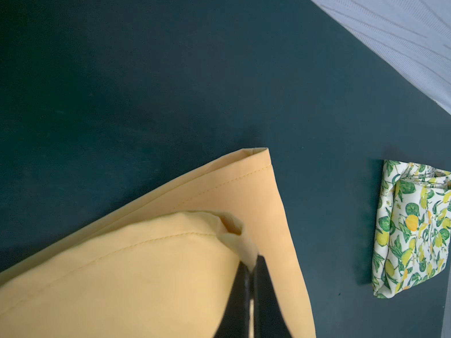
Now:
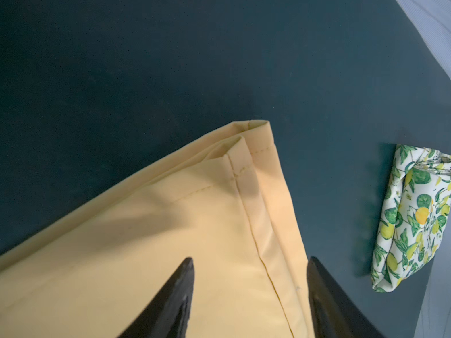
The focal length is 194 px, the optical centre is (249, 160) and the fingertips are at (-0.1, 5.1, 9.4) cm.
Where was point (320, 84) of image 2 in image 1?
[307, 113]
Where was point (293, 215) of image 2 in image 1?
[286, 223]
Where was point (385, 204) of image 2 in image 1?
[378, 213]
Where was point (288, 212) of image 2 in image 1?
[282, 220]
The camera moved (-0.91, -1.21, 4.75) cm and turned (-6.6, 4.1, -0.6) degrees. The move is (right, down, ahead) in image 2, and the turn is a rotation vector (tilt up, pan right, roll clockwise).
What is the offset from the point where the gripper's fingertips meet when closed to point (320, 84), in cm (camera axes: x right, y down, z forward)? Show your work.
Same point in image 1: (307, 113)
Lens distortion: small
Without the rotation = (307, 113) rotated by (6.6, -4.1, 0.6) degrees = (295, 90)
Shift in x = 295 - 320 = -25 px
Pixels from centre = 295 - 249 = 46 px
Depth = (focal length × move right - pixels from centre × move ahead) / shift = (194 × (-0.91) - 46 × 4.75) / (-25) = (-176.54 - 218.5) / (-25) = -395.04 / (-25) = 15.8 cm
Right of the camera ≈ 5.9 cm
Down from the camera ≈ -5.8 cm
From the fingertips = (right, down, depth) - fingertips = (5.9, -5.8, 15.8) - (-0.1, 5.1, 9.4) = (6.0, -10.9, 6.4) cm
Between the fingers? no
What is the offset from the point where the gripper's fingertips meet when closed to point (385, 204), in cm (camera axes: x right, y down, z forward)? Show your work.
Same point in image 1: (378, 213)
Lens distortion: small
Without the rotation = (378, 213) rotated by (6.6, -4.1, 0.6) degrees = (356, 189)
Shift in x = 356 - 385 = -29 px
Pixels from centre = 356 - 249 = 107 px
Depth = (focal length × move right - pixels from centre × move ahead) / shift = (194 × (-0.91) - 107 × 4.75) / (-29) = (-176.54 - 508.25) / (-29) = -684.79 / (-29) = 23.6 cm
Right of the camera ≈ 16.7 cm
Down from the camera ≈ 4.9 cm
From the fingertips = (right, down, depth) - fingertips = (16.7, 4.9, 23.6) - (-0.1, 5.1, 9.4) = (16.8, -0.2, 14.2) cm
Between the fingers? no
